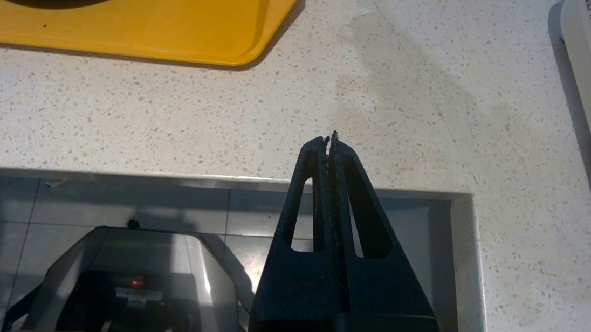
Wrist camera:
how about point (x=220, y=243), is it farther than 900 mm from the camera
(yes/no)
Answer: yes
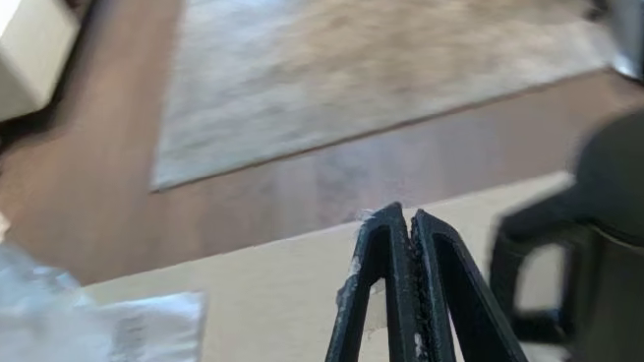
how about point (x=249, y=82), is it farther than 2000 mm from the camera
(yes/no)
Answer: yes
